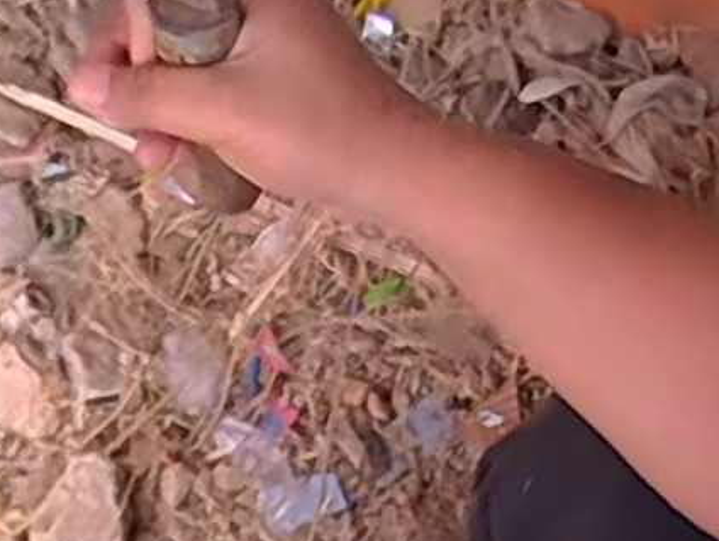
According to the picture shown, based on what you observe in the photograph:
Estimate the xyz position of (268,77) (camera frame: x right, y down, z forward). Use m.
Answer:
(-0.031, -0.068, 0.381)

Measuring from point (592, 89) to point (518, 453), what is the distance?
0.533 meters

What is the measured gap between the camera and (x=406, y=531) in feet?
2.815

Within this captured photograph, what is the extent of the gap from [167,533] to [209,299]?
187 mm

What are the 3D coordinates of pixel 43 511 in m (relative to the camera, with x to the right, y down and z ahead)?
(-0.228, 0.173, 0.843)

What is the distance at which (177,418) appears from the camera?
0.892 metres

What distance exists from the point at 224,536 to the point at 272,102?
56.1 centimetres

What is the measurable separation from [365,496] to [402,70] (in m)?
0.388

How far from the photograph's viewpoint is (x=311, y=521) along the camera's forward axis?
2.806ft

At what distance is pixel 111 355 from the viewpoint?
896 mm

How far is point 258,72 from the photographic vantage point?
1.252 ft

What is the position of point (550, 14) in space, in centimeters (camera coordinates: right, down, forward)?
(17.7, -23.7, 98.4)

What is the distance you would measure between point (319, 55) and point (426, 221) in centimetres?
7.1

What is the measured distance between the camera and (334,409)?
0.901 m

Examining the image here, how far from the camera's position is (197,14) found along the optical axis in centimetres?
38.2

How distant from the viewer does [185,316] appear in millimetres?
918

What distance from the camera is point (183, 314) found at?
0.919 meters
